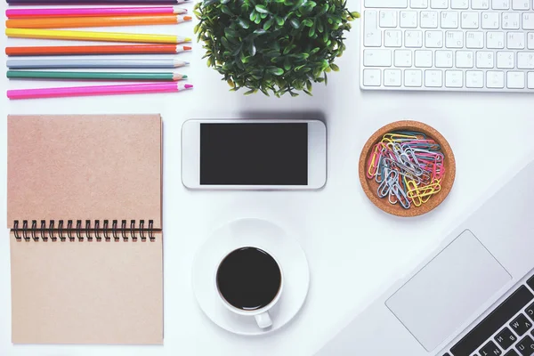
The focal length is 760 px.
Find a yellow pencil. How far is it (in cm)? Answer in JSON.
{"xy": [94, 36], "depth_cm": 71.9}
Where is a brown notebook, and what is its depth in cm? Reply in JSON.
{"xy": [85, 229], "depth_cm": 72.0}
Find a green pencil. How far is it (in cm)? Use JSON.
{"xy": [96, 76], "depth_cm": 71.8}
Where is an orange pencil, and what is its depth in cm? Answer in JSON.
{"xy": [94, 22], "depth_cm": 71.9}
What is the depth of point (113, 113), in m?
0.724
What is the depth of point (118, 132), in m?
0.717
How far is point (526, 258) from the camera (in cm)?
70.2
